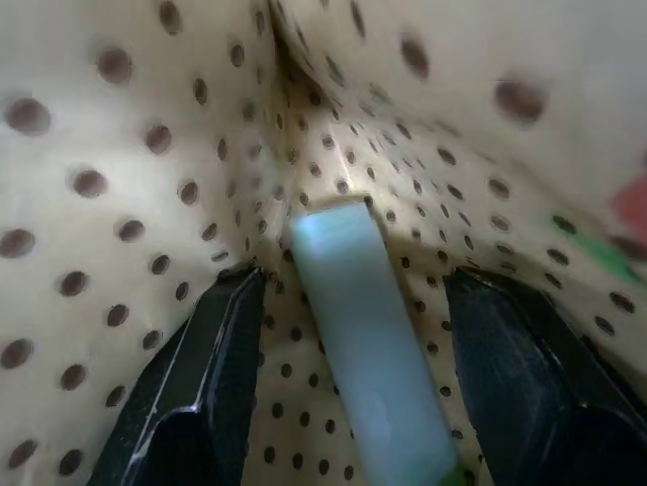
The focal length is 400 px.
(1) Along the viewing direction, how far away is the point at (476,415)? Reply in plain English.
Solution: It's roughly 82 mm from the lens.
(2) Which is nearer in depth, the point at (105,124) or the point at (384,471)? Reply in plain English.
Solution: The point at (105,124) sits closer.
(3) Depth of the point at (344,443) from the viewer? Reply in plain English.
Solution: The camera is 105 mm from the point at (344,443).
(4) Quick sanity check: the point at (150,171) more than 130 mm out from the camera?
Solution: Nope.
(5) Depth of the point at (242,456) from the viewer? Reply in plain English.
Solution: 75 mm from the camera.
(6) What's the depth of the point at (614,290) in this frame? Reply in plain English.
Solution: Depth: 64 mm.
